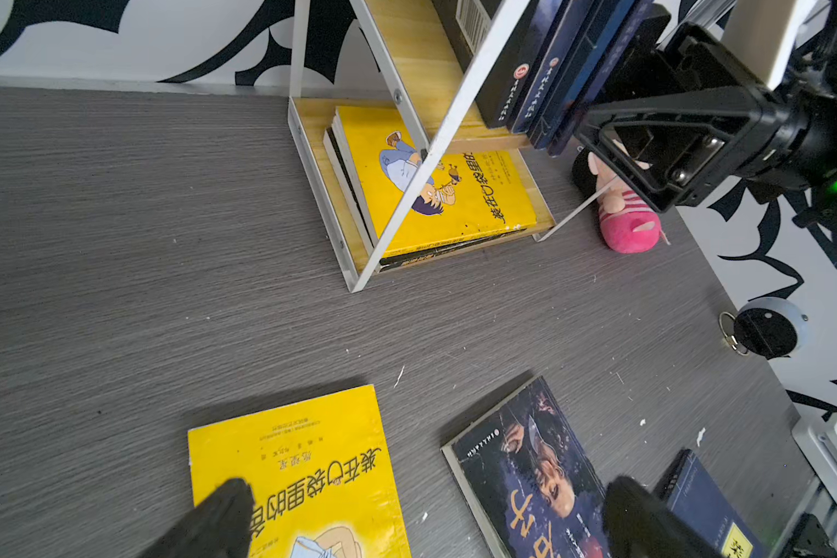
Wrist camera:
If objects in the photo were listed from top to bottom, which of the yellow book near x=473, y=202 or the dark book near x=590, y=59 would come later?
the yellow book
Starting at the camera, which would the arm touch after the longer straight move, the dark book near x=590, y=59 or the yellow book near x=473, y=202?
the yellow book
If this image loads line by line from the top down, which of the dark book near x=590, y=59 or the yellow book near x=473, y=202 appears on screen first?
the dark book
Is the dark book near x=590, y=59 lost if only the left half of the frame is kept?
yes
